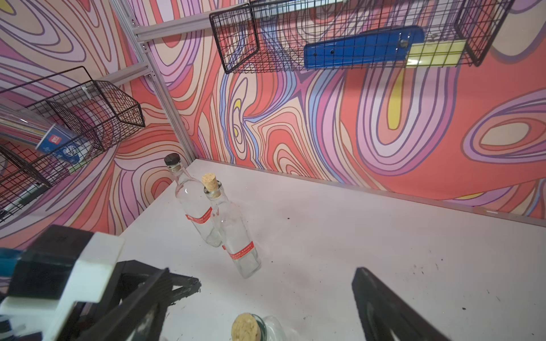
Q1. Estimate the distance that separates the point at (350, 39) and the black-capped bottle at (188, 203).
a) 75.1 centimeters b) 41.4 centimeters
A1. b)

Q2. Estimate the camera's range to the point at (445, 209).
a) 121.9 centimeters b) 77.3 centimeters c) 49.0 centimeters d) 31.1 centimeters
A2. c)

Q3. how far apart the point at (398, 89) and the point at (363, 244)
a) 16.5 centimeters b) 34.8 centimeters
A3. b)

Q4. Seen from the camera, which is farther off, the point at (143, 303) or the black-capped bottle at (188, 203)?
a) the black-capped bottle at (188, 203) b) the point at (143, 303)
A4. a)

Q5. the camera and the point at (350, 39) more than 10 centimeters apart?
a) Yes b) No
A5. a)

